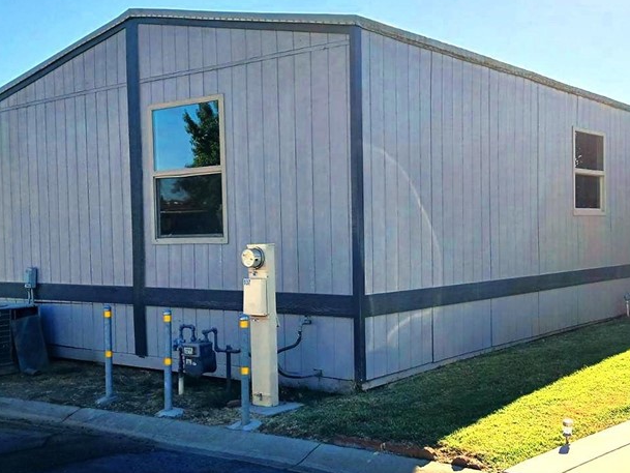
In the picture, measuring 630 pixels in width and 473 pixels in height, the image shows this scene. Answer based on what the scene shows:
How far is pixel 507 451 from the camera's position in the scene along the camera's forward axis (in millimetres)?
5467

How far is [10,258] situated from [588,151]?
29.6 feet

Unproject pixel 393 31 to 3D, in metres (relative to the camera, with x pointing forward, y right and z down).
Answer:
(7.90, 0.82, -2.13)

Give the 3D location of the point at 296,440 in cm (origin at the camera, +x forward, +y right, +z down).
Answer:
(622, -15, 166)

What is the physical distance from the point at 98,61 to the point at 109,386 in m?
4.38

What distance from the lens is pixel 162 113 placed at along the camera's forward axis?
30.6ft

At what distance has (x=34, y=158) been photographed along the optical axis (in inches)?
438

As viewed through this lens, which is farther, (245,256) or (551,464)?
(245,256)

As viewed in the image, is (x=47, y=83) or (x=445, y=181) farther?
(x=47, y=83)

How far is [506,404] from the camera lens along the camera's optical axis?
265 inches

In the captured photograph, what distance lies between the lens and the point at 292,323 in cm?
809

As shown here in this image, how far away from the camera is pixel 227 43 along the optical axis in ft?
28.1

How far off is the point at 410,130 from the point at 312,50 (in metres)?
1.34

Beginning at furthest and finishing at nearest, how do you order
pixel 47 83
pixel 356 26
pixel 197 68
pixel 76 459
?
pixel 47 83 > pixel 197 68 > pixel 356 26 > pixel 76 459

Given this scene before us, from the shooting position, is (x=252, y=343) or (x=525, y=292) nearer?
(x=252, y=343)

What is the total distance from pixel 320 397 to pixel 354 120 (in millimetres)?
2748

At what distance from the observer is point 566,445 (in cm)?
561

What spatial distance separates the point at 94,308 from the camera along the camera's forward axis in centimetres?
1020

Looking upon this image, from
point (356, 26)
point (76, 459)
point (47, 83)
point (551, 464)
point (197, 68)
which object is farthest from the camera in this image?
point (47, 83)

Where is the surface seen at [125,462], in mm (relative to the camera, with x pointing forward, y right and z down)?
(6087, -1485, 1776)

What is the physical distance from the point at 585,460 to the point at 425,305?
319 cm

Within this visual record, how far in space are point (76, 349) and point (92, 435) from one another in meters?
3.67

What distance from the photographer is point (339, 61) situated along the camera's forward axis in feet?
24.8
